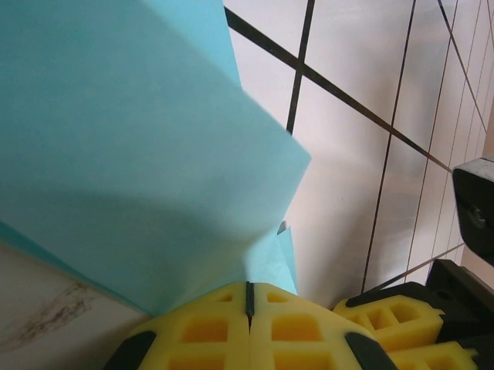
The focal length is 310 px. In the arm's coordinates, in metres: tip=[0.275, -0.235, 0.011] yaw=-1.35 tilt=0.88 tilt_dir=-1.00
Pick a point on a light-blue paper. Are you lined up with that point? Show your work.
Light-blue paper: at (150, 180)
Spot straight below the gripper: (240, 292)
Gap right in the picture ≈ -0.029 m
Gap up in the picture ≈ 0.040 m
Picture right, in the arm's axes = (cos(yaw), sin(yaw)) = (cos(-1.35), sin(-1.35)) = (0.219, -0.976)
Picture up, in the arm's axes = (-sin(yaw), cos(yaw)) = (0.976, 0.219)
Move = gap right × picture right + gap up × picture up = -0.029 × (0.219, -0.976) + 0.040 × (0.976, 0.219) = (0.033, 0.037) m
Goal = tip + move = (0.275, -0.235) + (0.033, 0.037) = (0.308, -0.198) m
Length of the move = √(0.033² + 0.037²) = 0.050 m
Lined up (within 0.02 m)? 0.050 ≥ 0.02, so no
